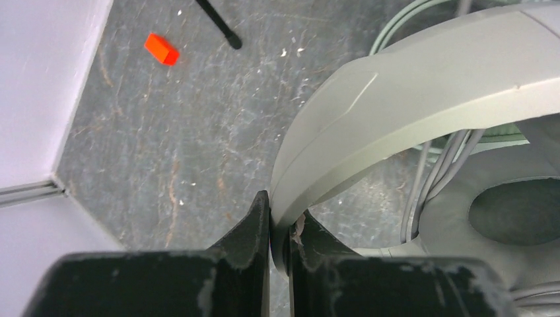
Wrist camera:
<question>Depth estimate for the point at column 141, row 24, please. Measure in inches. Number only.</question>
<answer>19.8</answer>
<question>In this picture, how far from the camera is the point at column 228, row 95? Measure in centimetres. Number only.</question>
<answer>45.4</answer>
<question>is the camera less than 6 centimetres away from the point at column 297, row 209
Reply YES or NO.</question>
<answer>NO.</answer>
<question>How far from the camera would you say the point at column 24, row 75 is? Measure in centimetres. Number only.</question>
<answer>51.0</answer>
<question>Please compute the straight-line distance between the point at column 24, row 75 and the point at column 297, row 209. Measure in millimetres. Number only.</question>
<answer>651</answer>
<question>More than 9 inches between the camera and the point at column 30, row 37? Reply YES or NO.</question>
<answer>YES.</answer>
